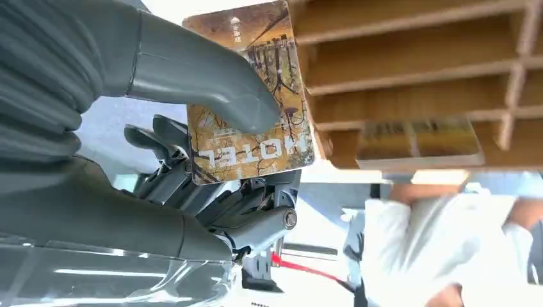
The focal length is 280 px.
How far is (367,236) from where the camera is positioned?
0.77m

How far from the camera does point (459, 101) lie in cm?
14.3

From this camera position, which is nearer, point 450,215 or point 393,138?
point 393,138

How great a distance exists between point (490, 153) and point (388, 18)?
92 mm

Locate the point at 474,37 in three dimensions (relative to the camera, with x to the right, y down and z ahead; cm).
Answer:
(9.6, -5.6, 13.0)

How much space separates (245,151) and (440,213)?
73.1 cm

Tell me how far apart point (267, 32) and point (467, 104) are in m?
0.11

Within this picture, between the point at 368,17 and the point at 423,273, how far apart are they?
0.71 m

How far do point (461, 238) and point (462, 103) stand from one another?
672 mm

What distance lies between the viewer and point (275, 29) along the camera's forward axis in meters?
0.12

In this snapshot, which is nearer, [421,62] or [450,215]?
[421,62]

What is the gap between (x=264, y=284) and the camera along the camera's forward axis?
1355 millimetres

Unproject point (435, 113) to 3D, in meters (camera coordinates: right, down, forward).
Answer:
(0.087, -0.022, 0.147)

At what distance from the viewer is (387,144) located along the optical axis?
15.2cm

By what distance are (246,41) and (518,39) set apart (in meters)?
0.12

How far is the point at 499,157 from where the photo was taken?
14.7 centimetres

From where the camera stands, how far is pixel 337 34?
13.9 centimetres

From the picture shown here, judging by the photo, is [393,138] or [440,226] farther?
[440,226]

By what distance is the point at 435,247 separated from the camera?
66.9 centimetres

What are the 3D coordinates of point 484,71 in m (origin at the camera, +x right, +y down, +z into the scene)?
(0.098, -0.038, 0.126)

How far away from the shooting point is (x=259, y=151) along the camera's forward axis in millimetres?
120
